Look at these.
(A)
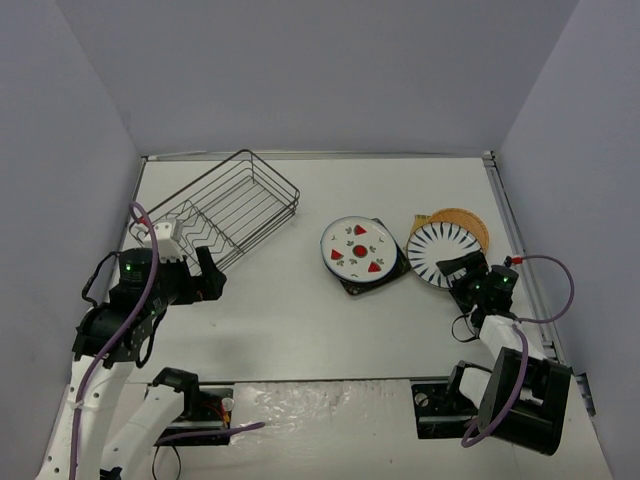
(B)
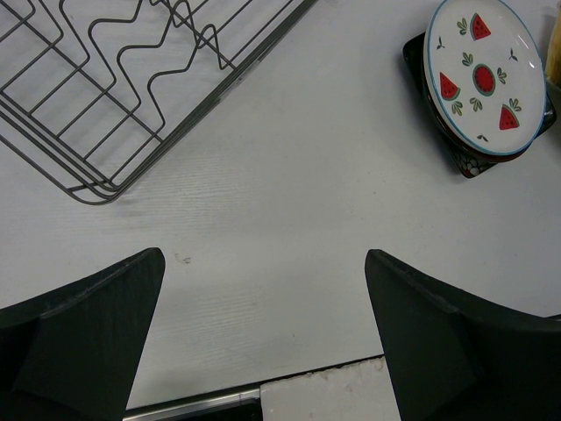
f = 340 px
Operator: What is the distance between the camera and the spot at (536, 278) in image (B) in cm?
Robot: 47.3
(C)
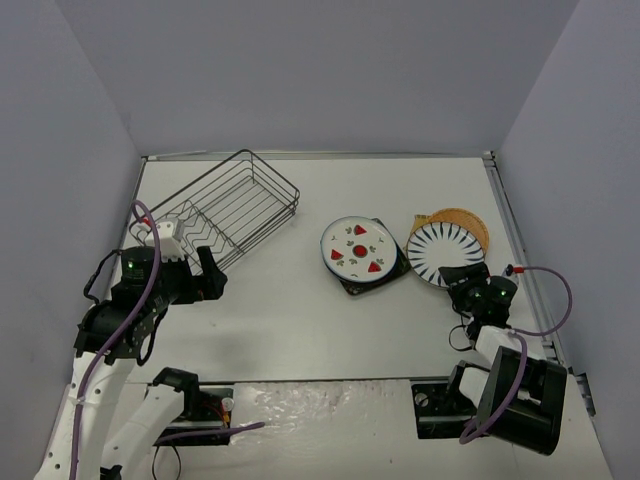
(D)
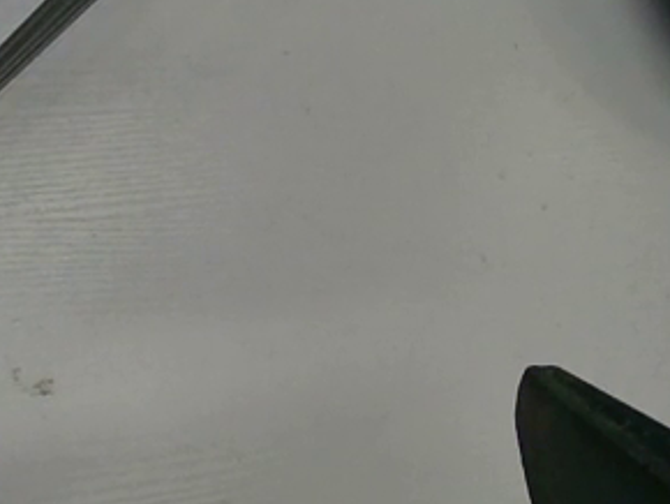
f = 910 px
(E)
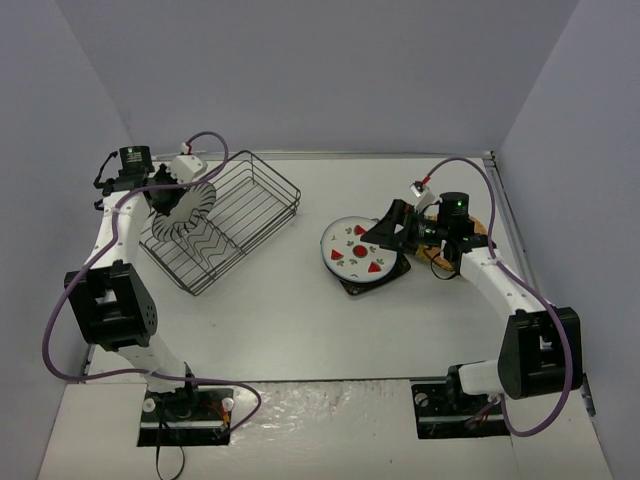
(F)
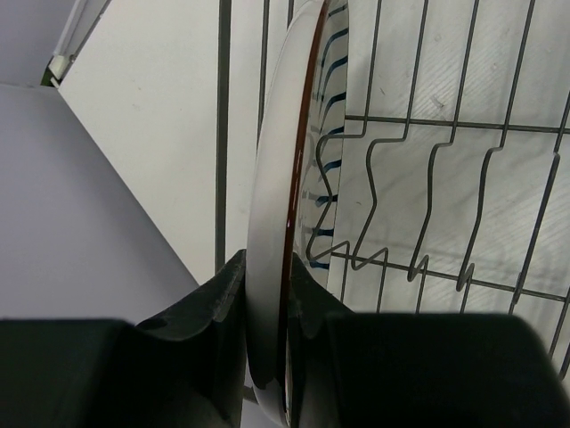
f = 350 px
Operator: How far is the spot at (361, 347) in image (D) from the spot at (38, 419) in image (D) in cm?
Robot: 13.5
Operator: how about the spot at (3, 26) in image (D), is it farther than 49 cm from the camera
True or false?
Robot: false
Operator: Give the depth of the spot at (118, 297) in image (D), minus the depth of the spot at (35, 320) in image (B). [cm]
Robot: 28.0
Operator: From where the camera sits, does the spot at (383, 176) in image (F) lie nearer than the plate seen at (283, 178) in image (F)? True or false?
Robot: false
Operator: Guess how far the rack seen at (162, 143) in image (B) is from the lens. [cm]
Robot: 33.7
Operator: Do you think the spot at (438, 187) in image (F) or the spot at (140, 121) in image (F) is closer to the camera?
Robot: spot at (438, 187) in image (F)
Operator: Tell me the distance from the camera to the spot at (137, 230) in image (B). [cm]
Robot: 34.0
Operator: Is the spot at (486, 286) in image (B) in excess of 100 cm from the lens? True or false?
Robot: false
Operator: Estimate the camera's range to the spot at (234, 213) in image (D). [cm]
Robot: 36.9
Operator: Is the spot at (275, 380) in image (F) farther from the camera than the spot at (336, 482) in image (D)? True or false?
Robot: false
